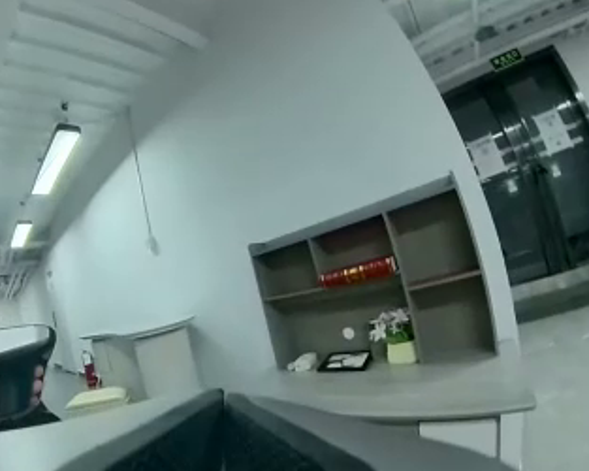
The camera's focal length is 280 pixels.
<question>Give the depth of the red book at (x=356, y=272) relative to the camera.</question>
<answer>101.3 centimeters.</answer>
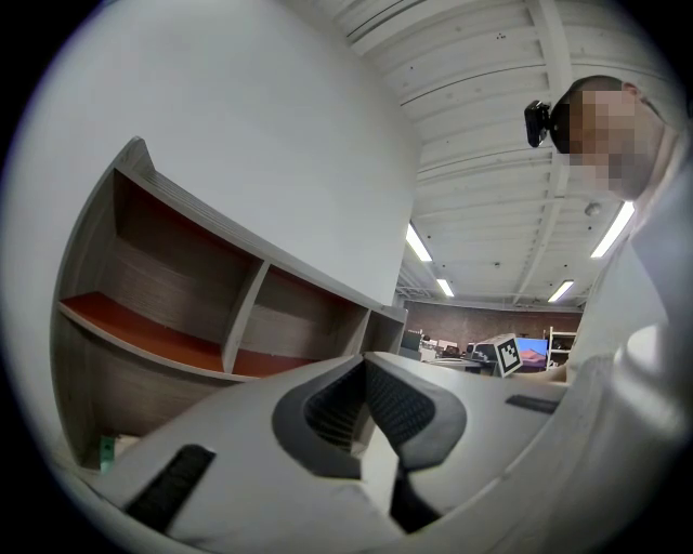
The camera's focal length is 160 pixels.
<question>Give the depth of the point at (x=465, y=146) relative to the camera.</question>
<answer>109.3 centimeters.</answer>
